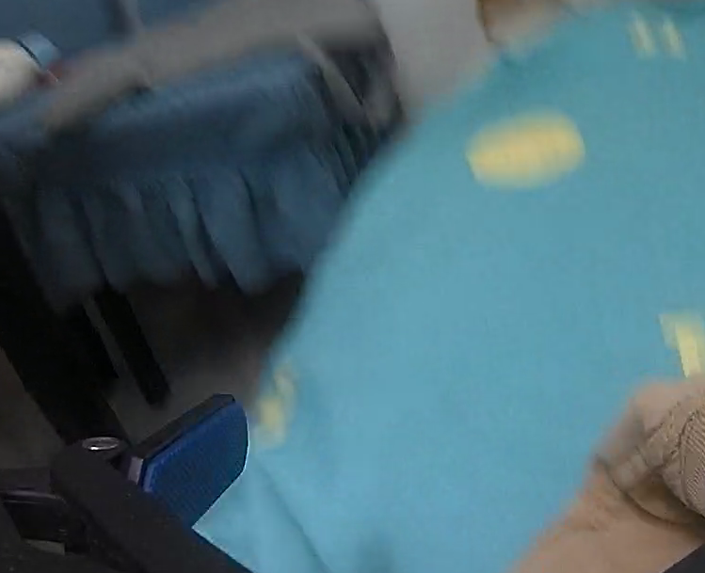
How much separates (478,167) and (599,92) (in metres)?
0.092

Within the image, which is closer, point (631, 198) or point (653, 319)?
point (653, 319)

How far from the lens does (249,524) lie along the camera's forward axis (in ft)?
0.606

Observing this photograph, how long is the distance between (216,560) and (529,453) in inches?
4.84

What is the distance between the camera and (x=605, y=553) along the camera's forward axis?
14.2 centimetres

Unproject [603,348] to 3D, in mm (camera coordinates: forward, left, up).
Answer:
(204, -76, -20)

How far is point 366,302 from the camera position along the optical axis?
0.262 m

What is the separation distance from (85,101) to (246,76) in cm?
17.7

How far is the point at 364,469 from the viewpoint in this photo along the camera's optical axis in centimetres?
19.1

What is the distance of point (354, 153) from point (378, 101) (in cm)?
8.1

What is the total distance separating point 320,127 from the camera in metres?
0.676

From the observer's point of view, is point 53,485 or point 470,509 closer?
point 53,485

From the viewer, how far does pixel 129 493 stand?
8.7cm

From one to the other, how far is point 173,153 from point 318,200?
0.157 meters

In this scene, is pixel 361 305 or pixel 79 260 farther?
pixel 79 260

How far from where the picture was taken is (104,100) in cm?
65.5

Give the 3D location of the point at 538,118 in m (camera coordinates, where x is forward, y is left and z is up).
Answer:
(0.344, -0.095, 0.086)

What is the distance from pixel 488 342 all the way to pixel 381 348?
3.6 cm

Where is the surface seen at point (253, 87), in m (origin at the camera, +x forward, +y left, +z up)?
(0.630, 0.095, 0.181)

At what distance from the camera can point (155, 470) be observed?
0.344 feet

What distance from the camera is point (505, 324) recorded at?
0.745 feet

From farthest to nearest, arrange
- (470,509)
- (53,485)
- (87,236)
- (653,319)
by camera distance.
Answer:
(87,236)
(653,319)
(470,509)
(53,485)

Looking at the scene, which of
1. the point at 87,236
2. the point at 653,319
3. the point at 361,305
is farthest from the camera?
the point at 87,236
